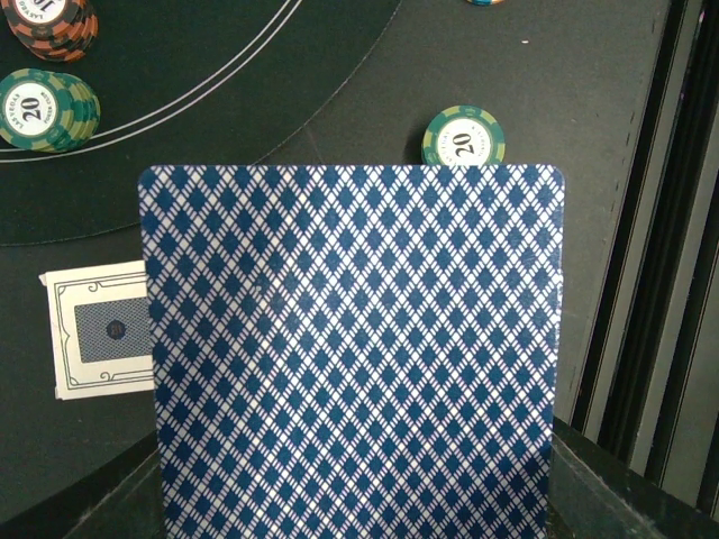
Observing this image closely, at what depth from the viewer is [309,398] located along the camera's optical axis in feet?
0.220

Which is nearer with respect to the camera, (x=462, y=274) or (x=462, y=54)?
(x=462, y=274)

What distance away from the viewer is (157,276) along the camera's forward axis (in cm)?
6.3

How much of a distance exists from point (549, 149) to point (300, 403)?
21.4 cm

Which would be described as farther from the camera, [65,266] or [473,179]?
[65,266]

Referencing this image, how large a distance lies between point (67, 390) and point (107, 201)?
9.8 centimetres

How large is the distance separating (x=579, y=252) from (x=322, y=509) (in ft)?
0.705

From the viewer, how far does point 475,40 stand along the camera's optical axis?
0.757ft

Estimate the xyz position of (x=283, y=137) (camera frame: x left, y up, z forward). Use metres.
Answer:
(0.040, 0.071, 0.231)

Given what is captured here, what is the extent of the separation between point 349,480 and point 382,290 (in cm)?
2.8

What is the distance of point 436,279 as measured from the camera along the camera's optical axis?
0.216ft

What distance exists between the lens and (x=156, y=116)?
9.14 inches

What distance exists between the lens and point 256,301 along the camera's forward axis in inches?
2.53

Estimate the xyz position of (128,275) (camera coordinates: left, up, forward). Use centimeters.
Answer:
(11.4, -0.1, 21.5)

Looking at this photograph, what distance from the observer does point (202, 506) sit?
0.224 ft

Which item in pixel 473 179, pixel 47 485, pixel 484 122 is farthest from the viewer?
pixel 47 485

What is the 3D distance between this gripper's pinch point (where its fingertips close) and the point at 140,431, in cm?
19.0

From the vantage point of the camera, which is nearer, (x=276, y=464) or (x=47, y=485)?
(x=276, y=464)

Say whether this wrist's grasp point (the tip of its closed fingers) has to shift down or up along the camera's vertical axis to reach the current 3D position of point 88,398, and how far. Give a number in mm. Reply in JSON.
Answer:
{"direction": "down", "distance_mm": 34}

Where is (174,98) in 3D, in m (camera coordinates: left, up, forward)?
(0.098, 0.092, 0.232)

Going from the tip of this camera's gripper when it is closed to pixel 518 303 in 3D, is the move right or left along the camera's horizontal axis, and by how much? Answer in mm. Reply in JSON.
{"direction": "right", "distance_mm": 23}

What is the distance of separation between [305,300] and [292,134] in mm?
185

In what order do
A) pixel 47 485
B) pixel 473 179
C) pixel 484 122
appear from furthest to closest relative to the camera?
1. pixel 47 485
2. pixel 484 122
3. pixel 473 179

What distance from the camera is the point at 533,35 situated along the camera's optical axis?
231 mm

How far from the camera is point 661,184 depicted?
0.758 feet

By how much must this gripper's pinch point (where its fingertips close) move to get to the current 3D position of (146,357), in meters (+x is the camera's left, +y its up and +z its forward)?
(0.105, -0.009, 0.119)

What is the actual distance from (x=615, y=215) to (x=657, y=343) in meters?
0.071
